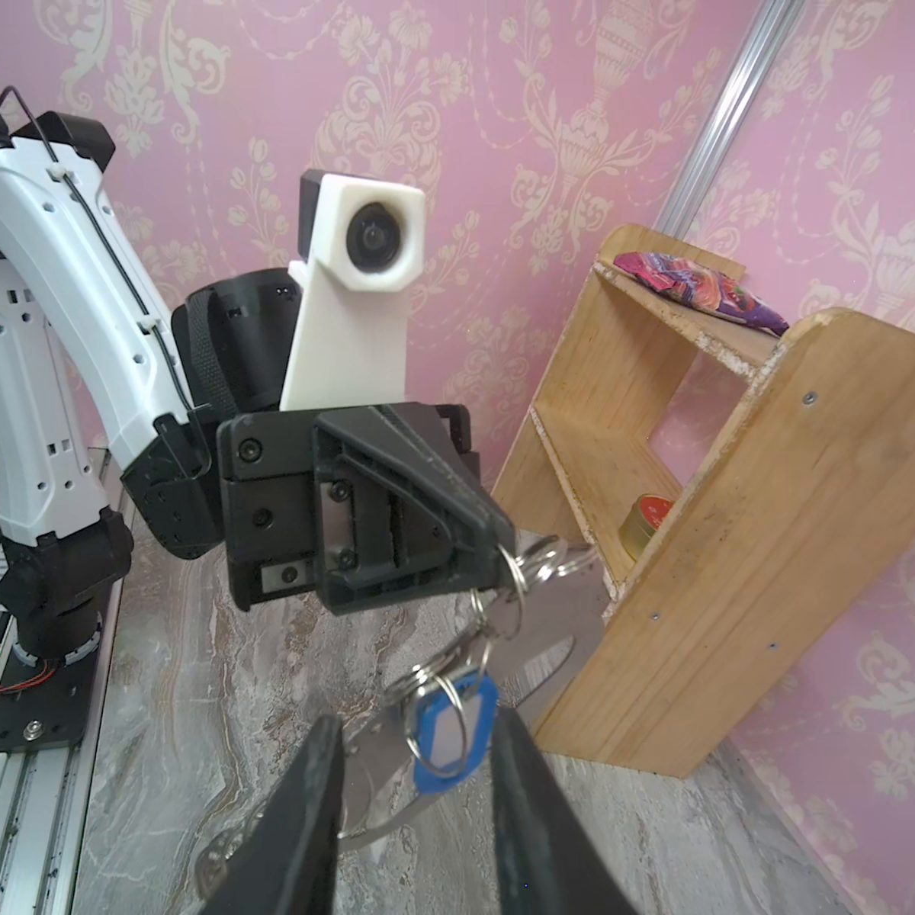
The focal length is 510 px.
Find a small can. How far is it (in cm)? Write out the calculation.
Pixel: (636, 525)
Edges: (625, 548), (658, 496)
Apparent span = √((658 − 625)² + (548 − 496)²) = 62 px
True span ≈ 6.5 cm
Depth = focal length × true span ÷ apparent span = 510 × 6.5 ÷ 62 = 53.5 cm
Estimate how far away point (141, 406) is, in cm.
28.0
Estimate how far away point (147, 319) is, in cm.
29.9
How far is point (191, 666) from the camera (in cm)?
51.5
